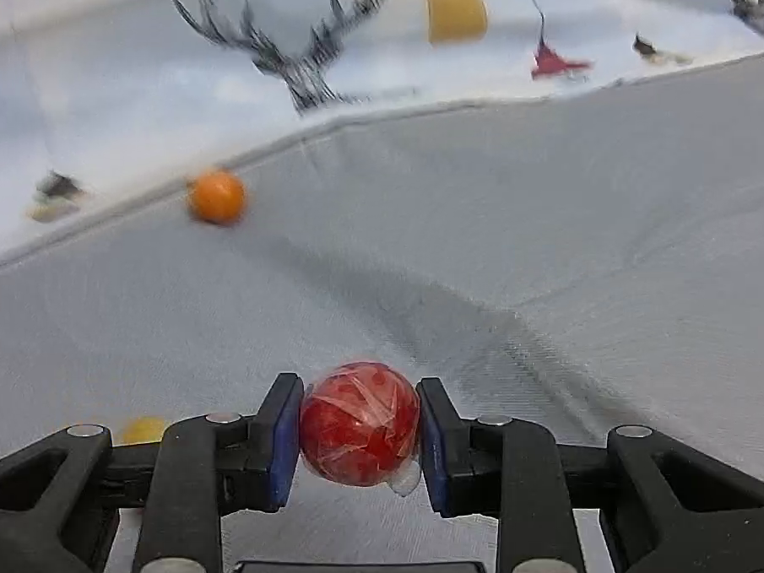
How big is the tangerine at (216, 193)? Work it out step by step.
True size ≈ 3.7 cm
Edges: (216, 170), (216, 225)
Apparent size = 225 - 170 = 55 px
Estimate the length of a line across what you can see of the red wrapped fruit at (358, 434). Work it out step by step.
True size ≈ 2.6 cm
Edges: (356, 486), (362, 361)
Apparent size = sqrt((362 - 356)^2 + (486 - 361)^2) = 125 px
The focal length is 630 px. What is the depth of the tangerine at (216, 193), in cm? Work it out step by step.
Depth = focal length * true size / apparent size = 630 * 3.7 / 55 = 42.4 cm
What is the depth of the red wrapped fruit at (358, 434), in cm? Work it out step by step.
Depth = focal length * true size / apparent size = 630 * 2.6 / 125 = 13.1 cm
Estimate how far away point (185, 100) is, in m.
0.50
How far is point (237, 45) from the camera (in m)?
0.51
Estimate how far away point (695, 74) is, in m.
0.56
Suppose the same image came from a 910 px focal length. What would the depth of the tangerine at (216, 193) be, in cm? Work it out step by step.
Depth = focal length * true size / apparent size = 910 * 3.7 / 55 = 61.2 cm
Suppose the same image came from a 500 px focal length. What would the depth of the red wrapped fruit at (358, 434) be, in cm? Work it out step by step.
Depth = focal length * true size / apparent size = 500 * 2.6 / 125 = 10.4 cm
